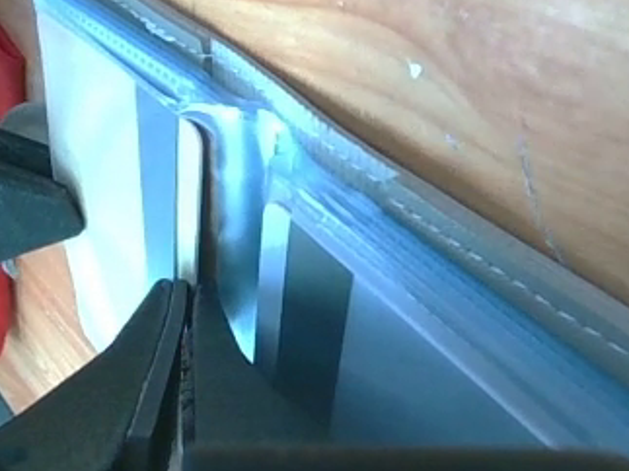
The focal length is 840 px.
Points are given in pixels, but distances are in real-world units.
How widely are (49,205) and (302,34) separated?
83 millimetres

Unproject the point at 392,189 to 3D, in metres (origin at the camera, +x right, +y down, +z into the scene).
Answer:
(0.009, -0.006, 0.107)

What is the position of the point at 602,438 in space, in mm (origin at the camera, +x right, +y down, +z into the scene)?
(29, 20, 89)

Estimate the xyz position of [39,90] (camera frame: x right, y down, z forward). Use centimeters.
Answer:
(-6.9, -3.7, 20.3)

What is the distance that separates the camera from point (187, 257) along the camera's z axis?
5.52 inches

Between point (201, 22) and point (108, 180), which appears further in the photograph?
point (108, 180)

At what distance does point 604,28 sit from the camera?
0.262 ft

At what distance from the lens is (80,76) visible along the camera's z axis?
0.15 metres

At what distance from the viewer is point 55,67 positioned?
6.25 inches

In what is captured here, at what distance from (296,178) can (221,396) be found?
35 mm

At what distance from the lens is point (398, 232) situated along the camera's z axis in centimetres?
10.7

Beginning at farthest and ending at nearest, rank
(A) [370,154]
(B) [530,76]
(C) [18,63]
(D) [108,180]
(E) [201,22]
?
1. (C) [18,63]
2. (D) [108,180]
3. (E) [201,22]
4. (A) [370,154]
5. (B) [530,76]

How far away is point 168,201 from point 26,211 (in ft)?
0.16

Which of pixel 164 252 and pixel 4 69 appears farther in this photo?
pixel 4 69

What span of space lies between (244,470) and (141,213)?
0.406 ft

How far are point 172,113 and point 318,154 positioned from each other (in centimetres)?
2.8

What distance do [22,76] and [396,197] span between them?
0.448 feet

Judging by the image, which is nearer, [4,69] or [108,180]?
[108,180]

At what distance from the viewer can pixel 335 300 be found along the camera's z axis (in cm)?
11.3

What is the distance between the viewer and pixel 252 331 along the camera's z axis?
138 millimetres

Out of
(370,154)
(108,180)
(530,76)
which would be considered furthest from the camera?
(108,180)

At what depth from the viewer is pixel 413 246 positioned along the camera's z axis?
0.345 ft

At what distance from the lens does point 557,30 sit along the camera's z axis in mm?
84
